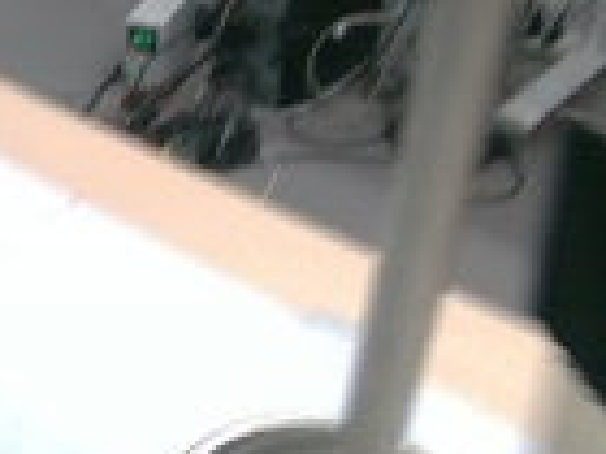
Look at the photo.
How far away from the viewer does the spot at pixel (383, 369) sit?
Its depth is about 28.1 cm.
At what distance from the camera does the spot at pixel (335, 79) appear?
Roughly 195.5 cm.
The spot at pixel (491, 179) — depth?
Depth: 176.0 cm.
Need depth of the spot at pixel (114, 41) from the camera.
Somewhere near 209.3 cm.
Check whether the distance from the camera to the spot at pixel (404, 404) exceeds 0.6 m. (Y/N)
N.
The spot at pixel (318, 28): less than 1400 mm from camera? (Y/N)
N.
